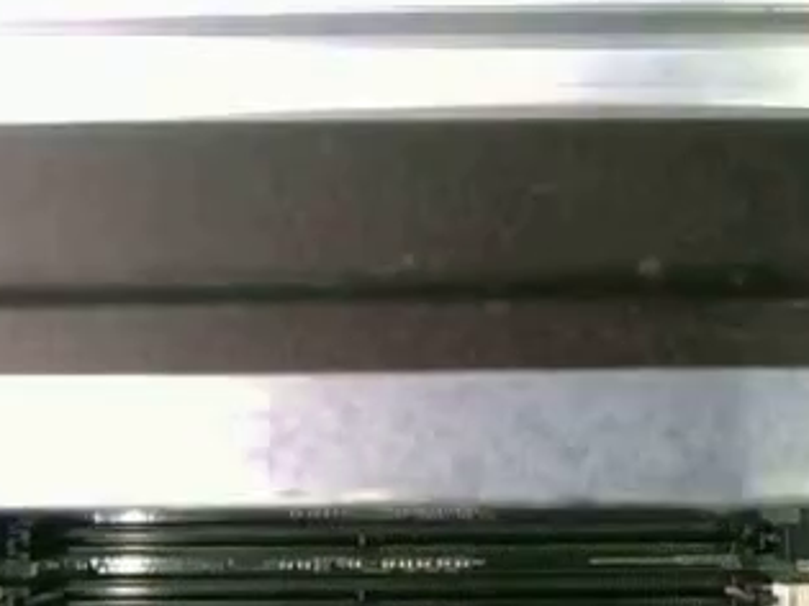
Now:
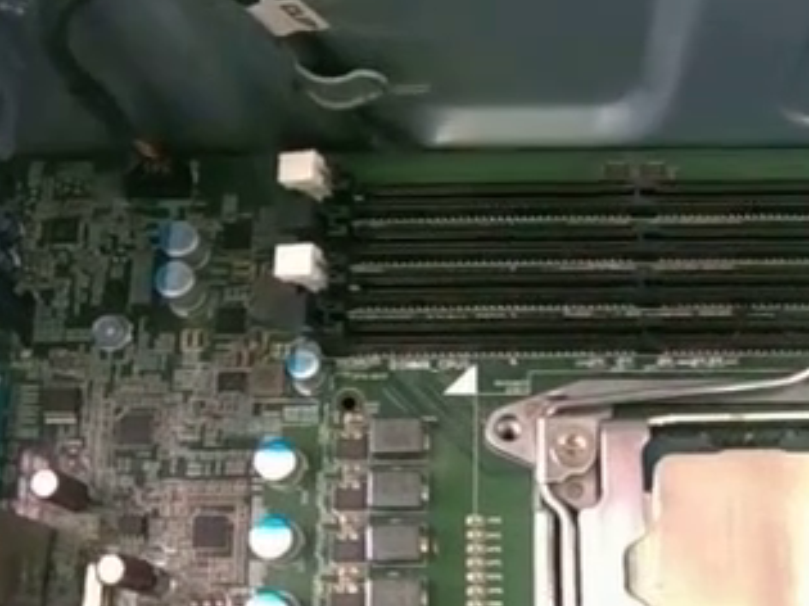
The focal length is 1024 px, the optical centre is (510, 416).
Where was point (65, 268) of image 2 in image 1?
out of view
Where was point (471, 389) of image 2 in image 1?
out of view
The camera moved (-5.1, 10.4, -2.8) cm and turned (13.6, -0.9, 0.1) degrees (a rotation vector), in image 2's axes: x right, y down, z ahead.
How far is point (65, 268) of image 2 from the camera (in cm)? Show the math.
In image 1: out of view, so can't triangulate
Depth by eye ≈ 21.4 cm
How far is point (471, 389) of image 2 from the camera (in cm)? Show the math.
In image 1: out of view, so can't triangulate
Depth by eye ≈ 20.6 cm
